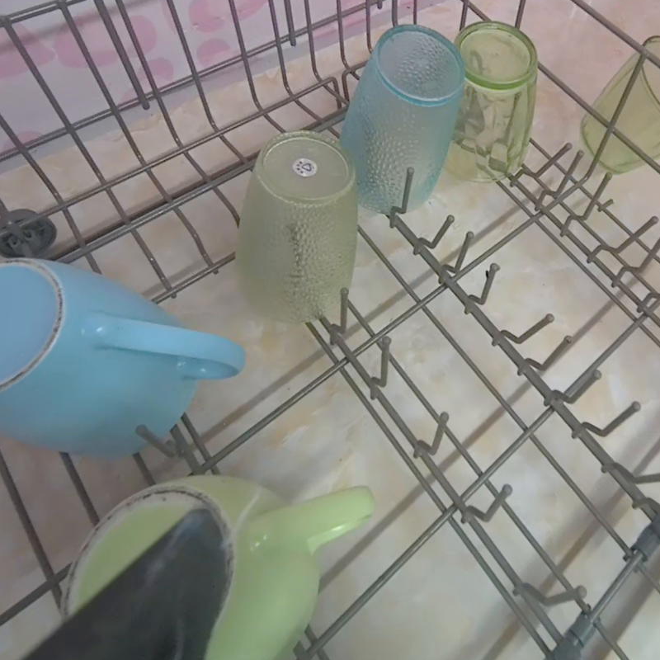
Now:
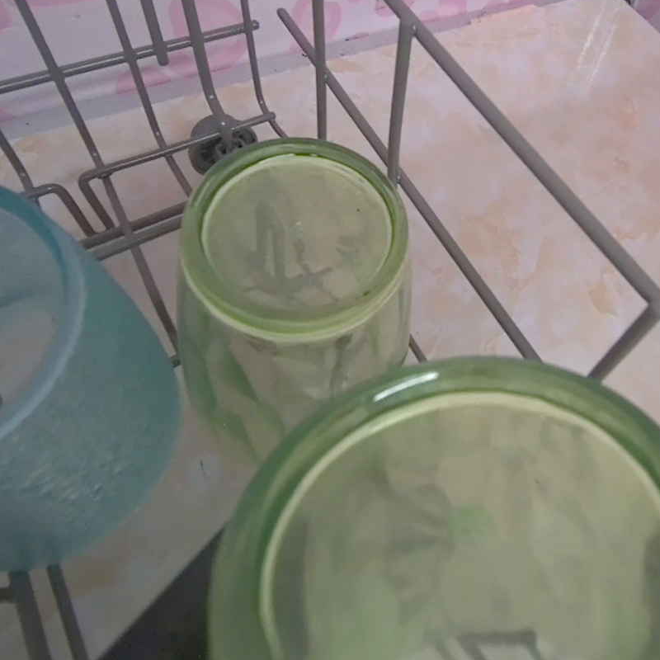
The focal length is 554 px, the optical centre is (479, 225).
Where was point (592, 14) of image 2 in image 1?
out of view
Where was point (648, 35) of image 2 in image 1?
out of view
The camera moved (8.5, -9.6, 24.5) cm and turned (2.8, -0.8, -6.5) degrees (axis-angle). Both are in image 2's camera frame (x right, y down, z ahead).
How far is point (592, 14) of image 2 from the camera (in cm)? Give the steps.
Same point in image 1: out of view, so can't triangulate
Depth ~ 51.4 cm
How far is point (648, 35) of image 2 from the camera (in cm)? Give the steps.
Same point in image 1: out of view, so can't triangulate
Depth ~ 51.1 cm
